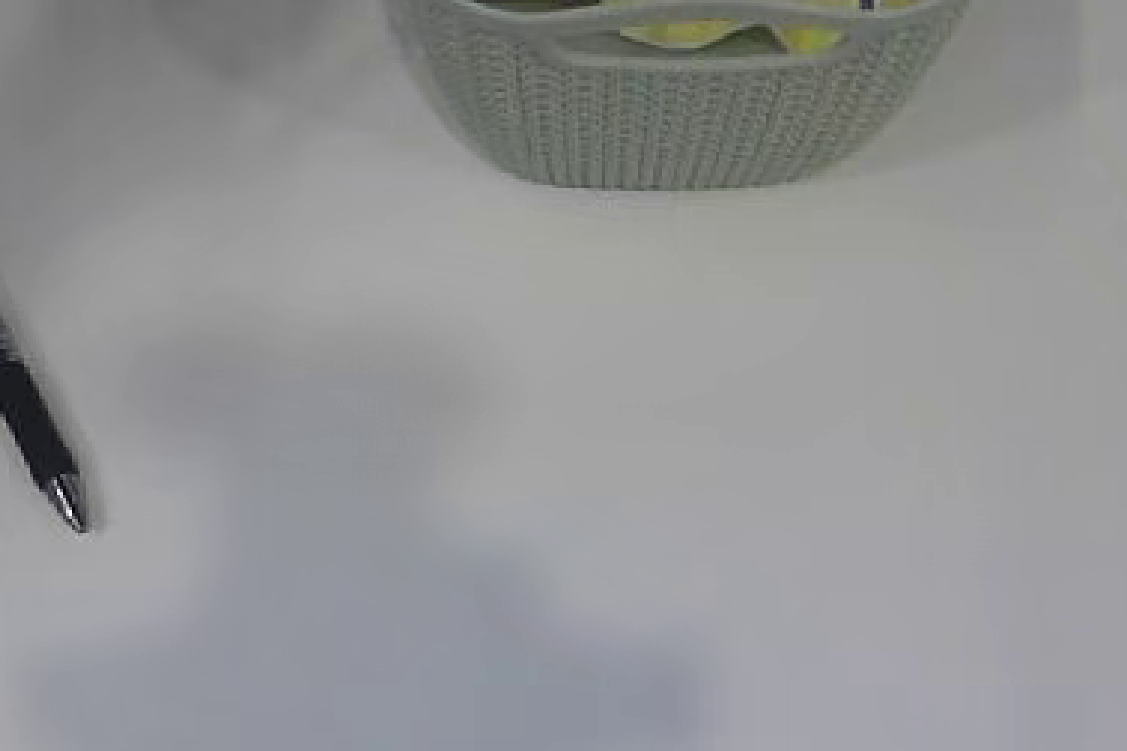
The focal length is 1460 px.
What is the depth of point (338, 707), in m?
0.385
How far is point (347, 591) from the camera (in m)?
0.394
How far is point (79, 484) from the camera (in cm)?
40.3
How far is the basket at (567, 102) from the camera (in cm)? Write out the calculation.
Physical size ≈ 13.2 cm
Opposite edges: (418, 56), (934, 56)
Size in pixels = 934 - 418 = 516 px
Distance from the camera = focal length × physical size / size in pixels = 1460 × 13.2 / 516 = 37.3 cm
